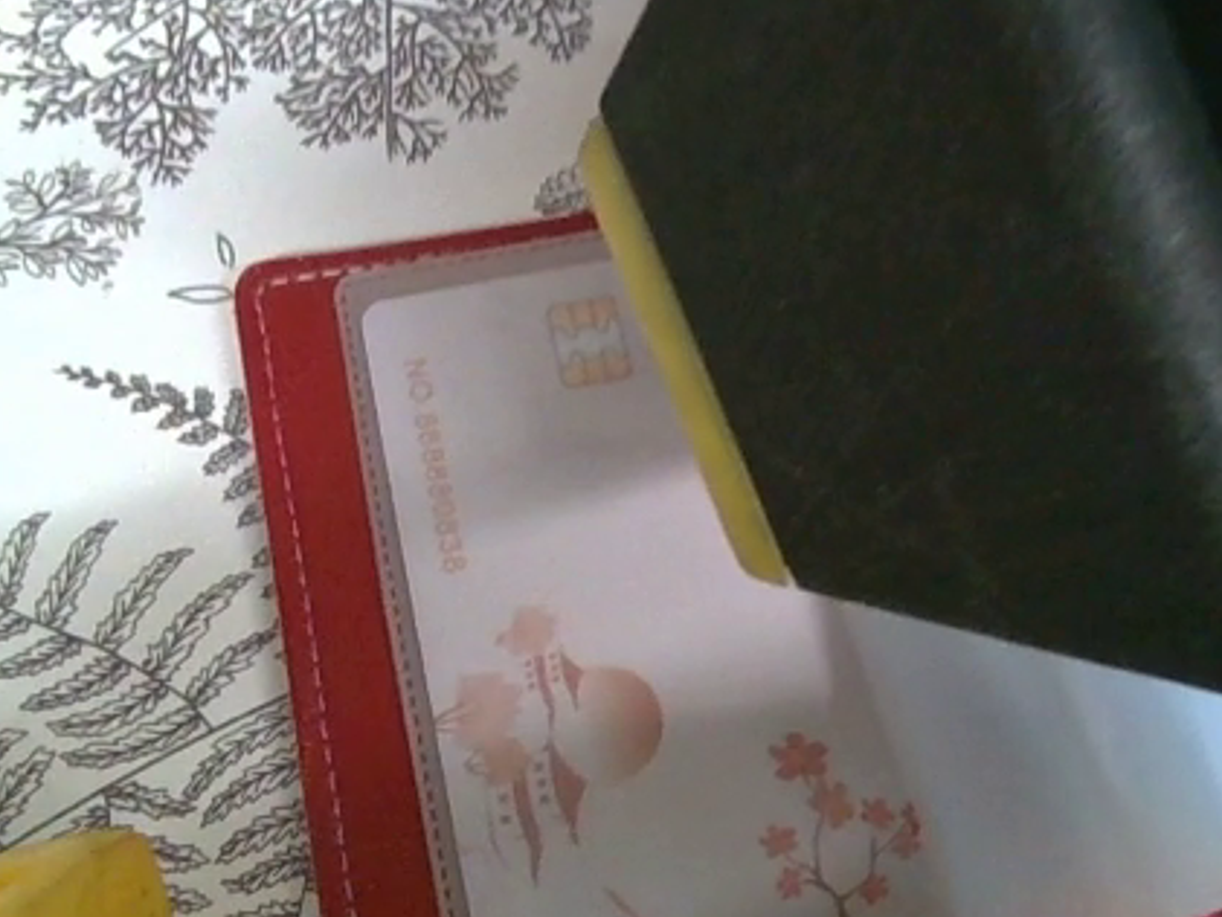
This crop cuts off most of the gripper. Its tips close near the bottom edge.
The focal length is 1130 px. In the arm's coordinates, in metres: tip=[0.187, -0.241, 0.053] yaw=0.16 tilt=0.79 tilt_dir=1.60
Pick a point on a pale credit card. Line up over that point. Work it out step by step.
Pale credit card: at (605, 724)
Going straight down, the gripper lands at: (677, 867)
Offset right in the image ≈ -0.008 m
Offset up in the image ≈ 0.017 m
Image right, in the arm's axes = (cos(yaw), sin(yaw)) = (cos(0.16), sin(0.16)) = (0.987, 0.159)
Image up, in the arm's axes = (-sin(yaw), cos(yaw)) = (-0.159, 0.987)
Move = offset right · image right + offset up · image up = -0.008 · (0.987, 0.159) + 0.017 · (-0.159, 0.987) = (-0.011, 0.016) m
Target = tip + move = (0.187, -0.241) + (-0.011, 0.016) = (0.176, -0.225) m
Distance to move = √((-0.011)² + 0.016²) = 0.019 m
Already lined up (within 0.02 m)? 0.019 < 0.02, so yes
